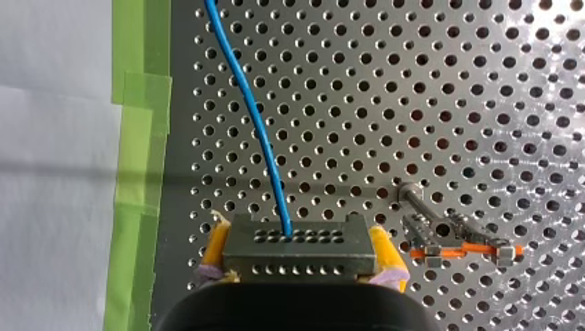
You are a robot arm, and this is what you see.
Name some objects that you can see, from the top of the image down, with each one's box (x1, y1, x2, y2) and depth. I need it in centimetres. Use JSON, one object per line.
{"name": "green tape", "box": [103, 0, 171, 331], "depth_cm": 33.8}
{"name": "metal clamp", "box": [399, 183, 523, 268], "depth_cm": 19.5}
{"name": "orange rod", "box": [410, 243, 524, 258], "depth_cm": 15.6}

